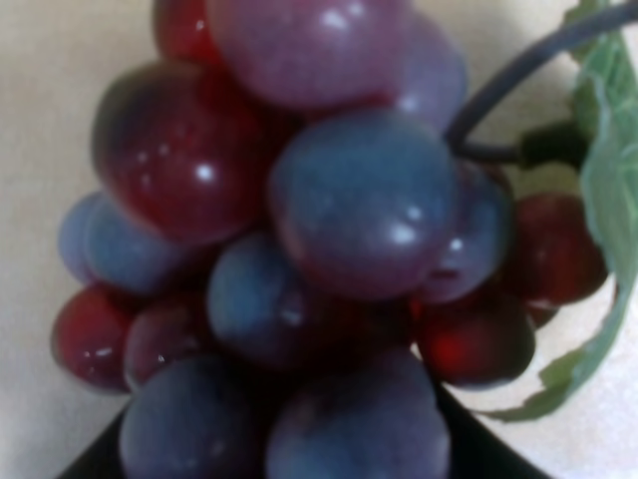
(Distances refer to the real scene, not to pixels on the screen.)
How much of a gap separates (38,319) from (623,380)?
12.5 cm

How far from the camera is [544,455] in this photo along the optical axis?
14.3 cm

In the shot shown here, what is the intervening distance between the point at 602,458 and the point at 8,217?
0.453 ft

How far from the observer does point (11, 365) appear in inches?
4.90

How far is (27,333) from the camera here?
0.403 feet

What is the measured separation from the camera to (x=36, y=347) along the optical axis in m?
0.12

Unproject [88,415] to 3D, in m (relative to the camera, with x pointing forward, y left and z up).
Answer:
(0.130, 0.050, -0.034)

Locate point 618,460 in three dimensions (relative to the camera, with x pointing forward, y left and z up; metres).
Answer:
(0.144, -0.069, -0.049)

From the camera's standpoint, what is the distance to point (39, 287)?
12.0 centimetres

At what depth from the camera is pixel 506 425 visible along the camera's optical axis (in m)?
0.14

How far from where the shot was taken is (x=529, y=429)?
0.14m

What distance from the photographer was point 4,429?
0.13 meters

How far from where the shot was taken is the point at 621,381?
0.451ft

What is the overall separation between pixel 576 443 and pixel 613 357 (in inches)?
0.88

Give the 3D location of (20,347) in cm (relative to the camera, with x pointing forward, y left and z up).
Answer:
(12.4, 6.1, -1.9)

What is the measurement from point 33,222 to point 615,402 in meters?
0.13
